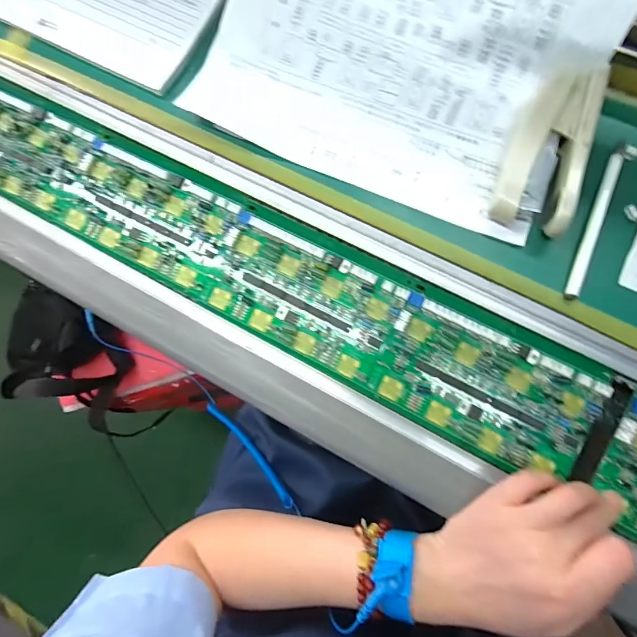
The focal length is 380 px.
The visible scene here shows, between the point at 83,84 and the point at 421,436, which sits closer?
the point at 421,436

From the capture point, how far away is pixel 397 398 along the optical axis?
0.947 ft

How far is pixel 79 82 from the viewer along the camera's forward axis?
0.341 m

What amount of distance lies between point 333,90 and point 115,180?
0.206 m

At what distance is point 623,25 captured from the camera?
0.244m

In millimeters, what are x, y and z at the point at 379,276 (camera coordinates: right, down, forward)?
(48, -33, 293)

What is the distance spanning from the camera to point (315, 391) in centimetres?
29.5

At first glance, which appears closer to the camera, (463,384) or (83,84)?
(463,384)

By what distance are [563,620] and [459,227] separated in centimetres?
25.4

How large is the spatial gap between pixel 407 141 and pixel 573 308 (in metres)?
0.175

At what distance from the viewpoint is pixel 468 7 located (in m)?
0.273

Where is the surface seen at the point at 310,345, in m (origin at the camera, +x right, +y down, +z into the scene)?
(-0.006, 0.021, 0.301)

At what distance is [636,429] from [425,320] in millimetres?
161

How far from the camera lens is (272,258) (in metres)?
0.311

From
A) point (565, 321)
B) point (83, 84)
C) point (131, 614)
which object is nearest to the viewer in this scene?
point (131, 614)

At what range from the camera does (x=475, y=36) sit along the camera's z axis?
279mm

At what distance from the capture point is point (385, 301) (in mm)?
296

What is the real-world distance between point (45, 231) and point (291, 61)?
0.837 ft

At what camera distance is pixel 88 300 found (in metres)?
0.319

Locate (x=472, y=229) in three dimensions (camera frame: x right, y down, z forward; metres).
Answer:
(0.118, -0.068, 0.282)

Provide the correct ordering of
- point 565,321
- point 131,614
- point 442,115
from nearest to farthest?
1. point 131,614
2. point 565,321
3. point 442,115

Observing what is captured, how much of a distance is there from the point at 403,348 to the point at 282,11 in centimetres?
29.1

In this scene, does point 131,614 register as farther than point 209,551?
No
